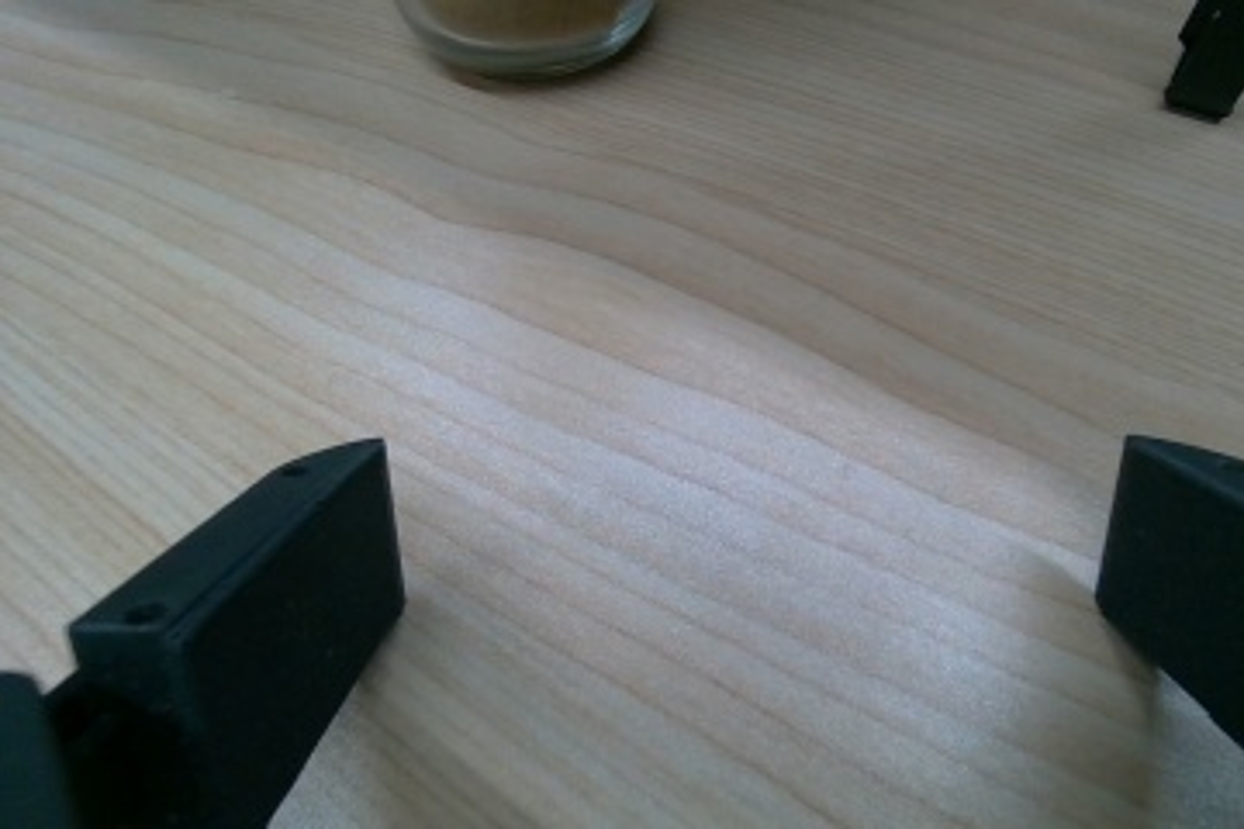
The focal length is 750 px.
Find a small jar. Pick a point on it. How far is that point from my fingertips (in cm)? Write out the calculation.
Where the fingertips would meet: at (735, 457), depth ~ 11.2 cm
Small jar: at (523, 39), depth ~ 14.9 cm
Forward = object depth - fingertip depth = 14.9 - 11.2 = 3.7 cm
Right of the fingertips ~ -3.9 cm
Down from the fingertips ~ -8.1 cm
Total distance = sqrt(forward**2 + right**2 + down**2) = sqrt(3.7**2 + (-3.9)**2 + (-8.1)**2) = 9.7 cm
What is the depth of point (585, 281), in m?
0.122
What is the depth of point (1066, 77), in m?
0.159
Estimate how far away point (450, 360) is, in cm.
11.2
